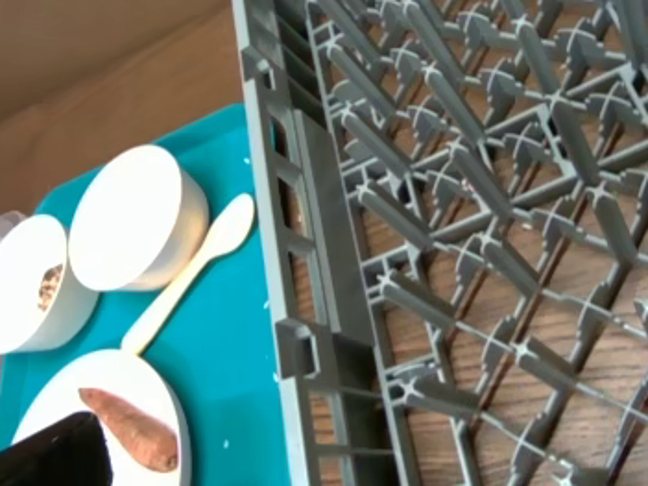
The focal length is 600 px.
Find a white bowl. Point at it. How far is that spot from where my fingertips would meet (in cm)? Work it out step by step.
Where the fingertips would meet: pixel (390, 446), depth ≈ 9.5 cm
White bowl: pixel (141, 220), depth ≈ 45.9 cm
Ahead = object depth − fingertip depth = 45.9 − 9.5 = 36.4 cm
Right of the fingertips ≈ -19.2 cm
Down from the fingertips ≈ -3.9 cm
Straight-line distance = √(ahead² + right² + down²) = √(36.4² + (-19.2)² + (-3.9)²) = 41.3 cm
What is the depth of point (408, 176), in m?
0.391
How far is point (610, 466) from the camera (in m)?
0.286
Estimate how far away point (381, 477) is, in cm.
31.6
